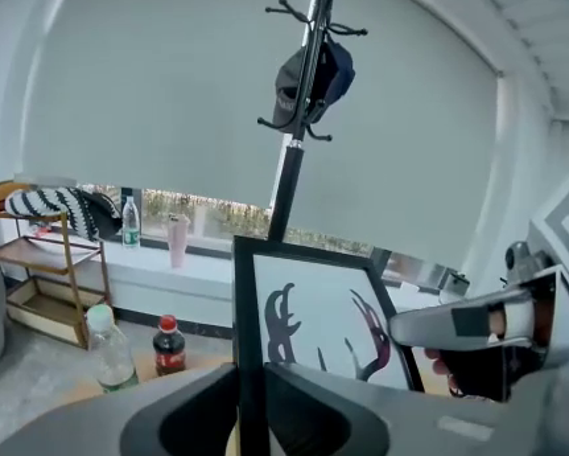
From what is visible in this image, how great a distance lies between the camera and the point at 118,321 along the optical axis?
849 mm

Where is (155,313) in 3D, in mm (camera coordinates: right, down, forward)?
(-726, 466, 901)

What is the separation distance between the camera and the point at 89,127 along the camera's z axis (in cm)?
79.7

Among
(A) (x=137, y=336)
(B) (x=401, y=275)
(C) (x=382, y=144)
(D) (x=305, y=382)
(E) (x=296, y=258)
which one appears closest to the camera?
(D) (x=305, y=382)

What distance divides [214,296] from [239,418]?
945 mm

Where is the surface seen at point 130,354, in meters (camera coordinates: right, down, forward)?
(-0.232, 0.185, 0.205)

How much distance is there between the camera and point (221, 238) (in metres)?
1.311

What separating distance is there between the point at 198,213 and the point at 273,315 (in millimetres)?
1275

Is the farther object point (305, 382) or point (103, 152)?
point (103, 152)

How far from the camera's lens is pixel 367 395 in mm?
59

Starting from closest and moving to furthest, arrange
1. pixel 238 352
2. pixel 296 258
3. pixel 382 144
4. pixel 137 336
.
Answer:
pixel 238 352 < pixel 296 258 < pixel 137 336 < pixel 382 144

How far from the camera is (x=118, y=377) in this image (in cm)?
17.4

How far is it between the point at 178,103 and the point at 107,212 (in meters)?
0.651

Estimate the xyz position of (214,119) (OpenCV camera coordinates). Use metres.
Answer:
(-0.335, -0.565, 0.946)

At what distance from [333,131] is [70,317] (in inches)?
64.55

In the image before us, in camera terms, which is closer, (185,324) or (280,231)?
(280,231)

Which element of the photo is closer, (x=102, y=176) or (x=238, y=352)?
(x=238, y=352)

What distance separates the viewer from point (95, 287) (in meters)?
0.793

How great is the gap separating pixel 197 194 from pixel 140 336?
864mm

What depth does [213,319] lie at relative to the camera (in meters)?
0.961

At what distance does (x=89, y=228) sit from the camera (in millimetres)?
583

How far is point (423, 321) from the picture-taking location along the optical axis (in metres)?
0.116

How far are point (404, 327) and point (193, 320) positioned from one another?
3.609ft
